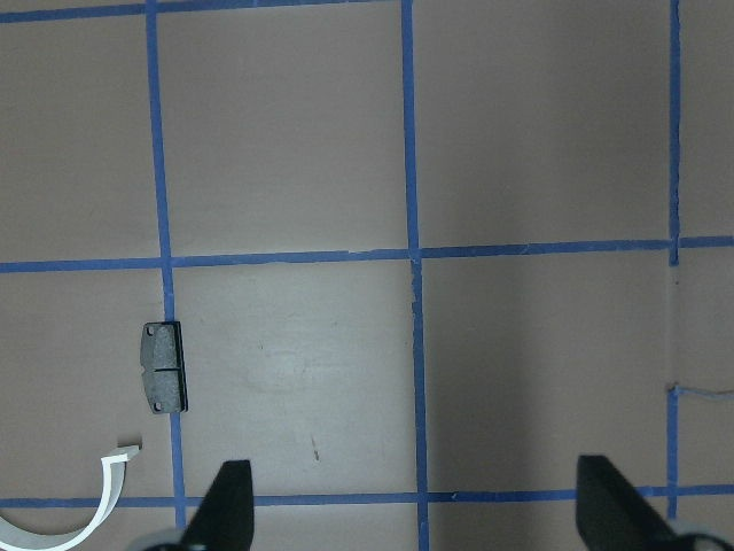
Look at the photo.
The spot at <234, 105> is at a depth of 503 mm.
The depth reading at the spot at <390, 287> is 510 mm.
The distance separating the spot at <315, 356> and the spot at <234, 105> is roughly 252 mm.
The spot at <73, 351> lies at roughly 524 mm from the camera.
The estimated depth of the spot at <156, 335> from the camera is 515 mm.
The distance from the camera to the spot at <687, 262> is 500 mm.
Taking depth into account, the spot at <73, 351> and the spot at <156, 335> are 88 mm apart.
